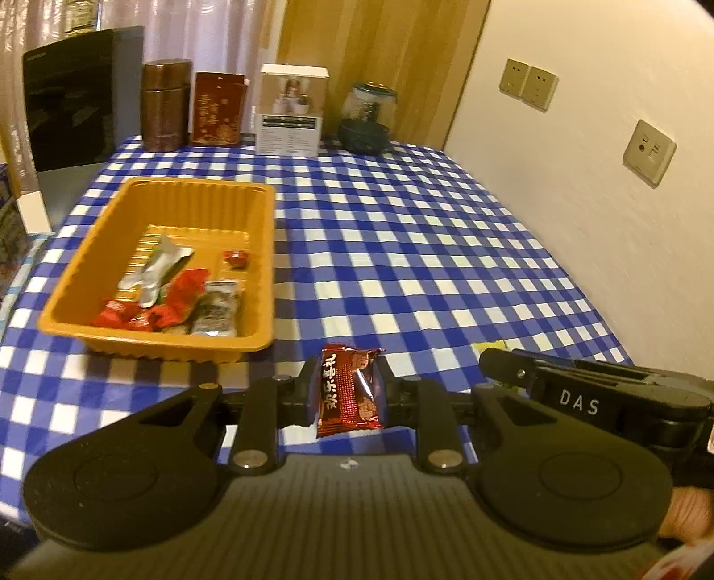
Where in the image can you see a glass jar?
(368, 118)

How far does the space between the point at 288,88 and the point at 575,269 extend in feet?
2.160

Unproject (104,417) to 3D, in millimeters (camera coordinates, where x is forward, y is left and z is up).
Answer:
(213, 210, -118)

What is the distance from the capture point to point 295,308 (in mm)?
365

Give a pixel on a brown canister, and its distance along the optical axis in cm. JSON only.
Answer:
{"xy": [163, 112], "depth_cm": 54.3}

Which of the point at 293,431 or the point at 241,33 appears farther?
the point at 241,33

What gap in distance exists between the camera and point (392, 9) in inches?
23.32

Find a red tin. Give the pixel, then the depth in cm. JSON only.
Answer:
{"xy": [219, 109], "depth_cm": 59.0}

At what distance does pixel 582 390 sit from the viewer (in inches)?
4.20

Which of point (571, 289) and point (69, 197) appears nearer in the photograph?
point (571, 289)

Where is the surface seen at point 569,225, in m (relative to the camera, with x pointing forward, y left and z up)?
(0.537, -0.433, 0.109)

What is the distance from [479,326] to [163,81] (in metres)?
0.713

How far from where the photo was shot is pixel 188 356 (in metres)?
0.269

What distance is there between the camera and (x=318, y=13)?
568 mm

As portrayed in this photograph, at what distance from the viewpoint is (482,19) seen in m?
0.631

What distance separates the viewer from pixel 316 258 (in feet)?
1.436

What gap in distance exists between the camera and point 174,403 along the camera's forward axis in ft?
0.256

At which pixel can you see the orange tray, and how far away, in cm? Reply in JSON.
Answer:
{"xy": [263, 277], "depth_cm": 30.0}

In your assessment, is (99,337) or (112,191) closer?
(99,337)

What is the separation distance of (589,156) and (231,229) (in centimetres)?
63.6

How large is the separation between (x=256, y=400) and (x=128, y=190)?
41.2 centimetres

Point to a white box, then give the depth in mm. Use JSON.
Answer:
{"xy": [292, 116], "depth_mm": 611}

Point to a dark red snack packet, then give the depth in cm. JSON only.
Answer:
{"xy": [348, 391], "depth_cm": 13.6}
